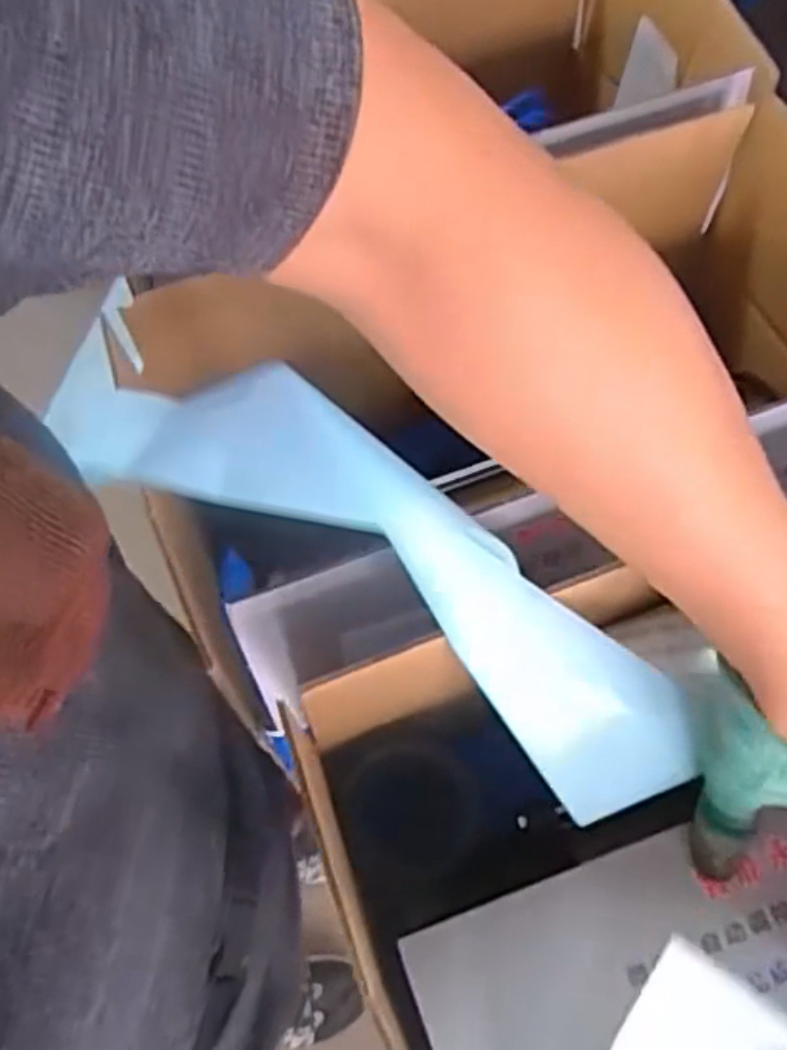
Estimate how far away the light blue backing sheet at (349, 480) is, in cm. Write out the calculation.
Endpoints: (78, 344), (696, 776)
Actual size ≈ 32.4 cm
Size in pixels = √((696 - 78)² + (776 - 344)²) = 754 px
Focal length ≈ 870 px
Distance = focal length × actual size / size in pixels = 870 × 32.4 / 754 = 37.4 cm
